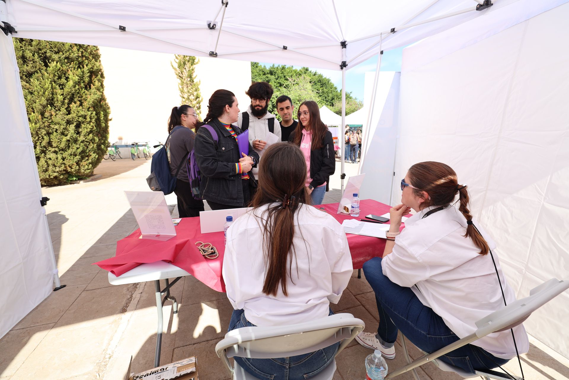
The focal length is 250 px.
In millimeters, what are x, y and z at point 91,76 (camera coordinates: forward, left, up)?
(6871, 5281, 3109)

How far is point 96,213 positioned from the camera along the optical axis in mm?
4668

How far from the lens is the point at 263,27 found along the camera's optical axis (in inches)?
113

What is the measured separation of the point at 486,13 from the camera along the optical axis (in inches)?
79.5

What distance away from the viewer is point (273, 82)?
92.0 feet

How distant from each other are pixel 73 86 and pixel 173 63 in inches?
448

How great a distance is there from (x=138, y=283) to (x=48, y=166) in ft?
20.7

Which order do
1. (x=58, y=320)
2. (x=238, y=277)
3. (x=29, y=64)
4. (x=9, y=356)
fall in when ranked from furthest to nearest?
1. (x=29, y=64)
2. (x=58, y=320)
3. (x=9, y=356)
4. (x=238, y=277)

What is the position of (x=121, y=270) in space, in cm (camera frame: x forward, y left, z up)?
(127, 83, -41)

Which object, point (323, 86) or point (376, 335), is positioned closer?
point (376, 335)

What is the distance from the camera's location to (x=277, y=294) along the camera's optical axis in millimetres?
1000

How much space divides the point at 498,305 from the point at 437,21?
2594 mm

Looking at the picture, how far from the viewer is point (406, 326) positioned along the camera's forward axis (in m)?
1.27

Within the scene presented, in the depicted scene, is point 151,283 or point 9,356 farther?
point 151,283

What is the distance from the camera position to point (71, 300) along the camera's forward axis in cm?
226

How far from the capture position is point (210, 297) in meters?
2.31

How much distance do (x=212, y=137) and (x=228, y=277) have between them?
4.24 ft

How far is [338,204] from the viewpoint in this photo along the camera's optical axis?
2244 mm

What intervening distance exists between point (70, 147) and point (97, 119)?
109cm

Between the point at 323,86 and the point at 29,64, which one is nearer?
the point at 29,64

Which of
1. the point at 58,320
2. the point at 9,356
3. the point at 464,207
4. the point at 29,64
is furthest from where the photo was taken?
the point at 29,64

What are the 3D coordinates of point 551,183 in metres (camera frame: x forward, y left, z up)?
(1.73, -1.84, 0.04)

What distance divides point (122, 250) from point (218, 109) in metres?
1.25
